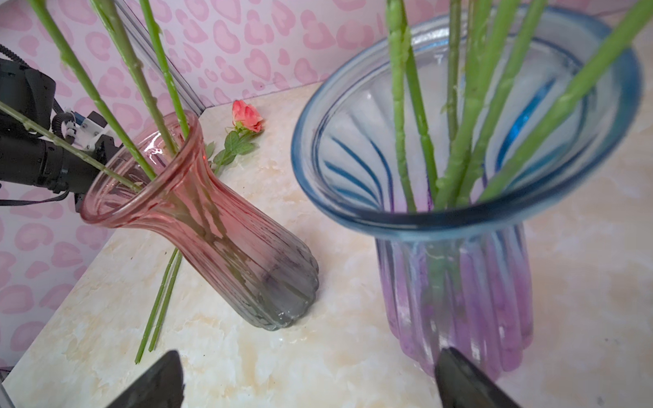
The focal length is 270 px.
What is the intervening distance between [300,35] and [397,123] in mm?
547

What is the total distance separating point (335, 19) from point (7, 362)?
3.023ft

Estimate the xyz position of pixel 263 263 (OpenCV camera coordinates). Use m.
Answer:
(-0.058, 0.052, 0.249)

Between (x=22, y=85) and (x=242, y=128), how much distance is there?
0.330 m

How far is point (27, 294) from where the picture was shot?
1.751 feet

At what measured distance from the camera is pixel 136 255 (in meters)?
0.508

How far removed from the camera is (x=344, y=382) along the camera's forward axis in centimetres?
25.5

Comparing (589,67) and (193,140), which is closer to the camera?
(589,67)

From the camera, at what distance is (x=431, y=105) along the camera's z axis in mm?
132

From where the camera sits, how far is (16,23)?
1.677ft

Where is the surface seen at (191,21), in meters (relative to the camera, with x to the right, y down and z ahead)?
(-0.320, -0.403, 0.634)

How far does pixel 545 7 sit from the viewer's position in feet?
0.308

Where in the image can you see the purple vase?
(458, 285)

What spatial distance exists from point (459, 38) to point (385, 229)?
90 millimetres

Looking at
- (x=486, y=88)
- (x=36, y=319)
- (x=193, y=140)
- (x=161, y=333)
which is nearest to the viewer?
(x=486, y=88)

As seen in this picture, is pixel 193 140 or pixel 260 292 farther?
pixel 260 292

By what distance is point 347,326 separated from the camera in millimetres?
283

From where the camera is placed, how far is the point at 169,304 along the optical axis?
0.399m
